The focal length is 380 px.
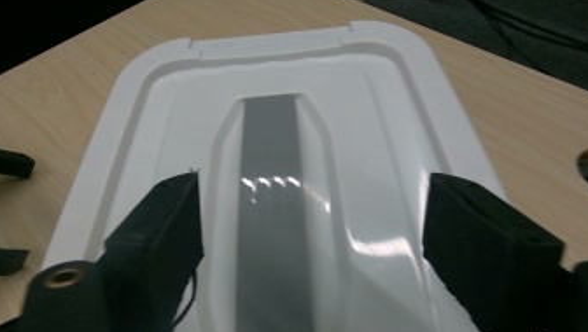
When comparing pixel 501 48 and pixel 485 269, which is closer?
pixel 485 269

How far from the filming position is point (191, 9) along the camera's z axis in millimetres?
491

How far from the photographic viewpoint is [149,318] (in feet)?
0.229

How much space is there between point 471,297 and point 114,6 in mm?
740

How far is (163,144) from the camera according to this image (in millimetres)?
304

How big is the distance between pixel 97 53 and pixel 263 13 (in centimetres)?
20.6

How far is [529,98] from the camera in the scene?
0.362 meters

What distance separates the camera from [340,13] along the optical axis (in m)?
0.467

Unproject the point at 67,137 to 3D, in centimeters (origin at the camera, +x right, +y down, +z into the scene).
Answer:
(-22.0, -2.8, 36.0)

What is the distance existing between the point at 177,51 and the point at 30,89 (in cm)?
18.6

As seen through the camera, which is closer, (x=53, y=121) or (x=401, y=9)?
(x=53, y=121)

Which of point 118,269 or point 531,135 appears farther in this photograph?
point 531,135

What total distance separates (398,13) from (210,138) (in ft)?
4.918

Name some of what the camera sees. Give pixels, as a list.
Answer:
- grey strip (279,226)

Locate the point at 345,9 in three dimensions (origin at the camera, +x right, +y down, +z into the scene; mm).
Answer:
(63, -192, 472)

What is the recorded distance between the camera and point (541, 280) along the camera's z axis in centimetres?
7.1

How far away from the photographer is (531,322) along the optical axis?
73 millimetres

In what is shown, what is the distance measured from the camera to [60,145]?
0.354 metres
